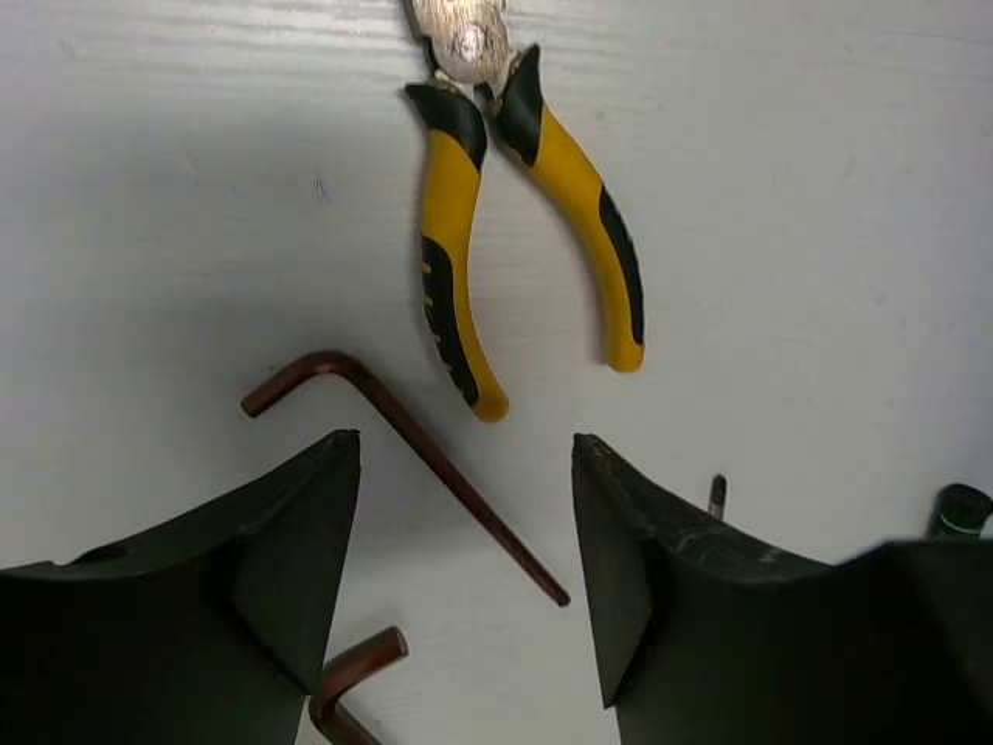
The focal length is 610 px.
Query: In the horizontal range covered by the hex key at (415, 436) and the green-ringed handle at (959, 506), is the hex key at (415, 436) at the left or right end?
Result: left
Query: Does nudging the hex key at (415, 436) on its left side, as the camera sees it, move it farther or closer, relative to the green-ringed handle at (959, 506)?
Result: closer
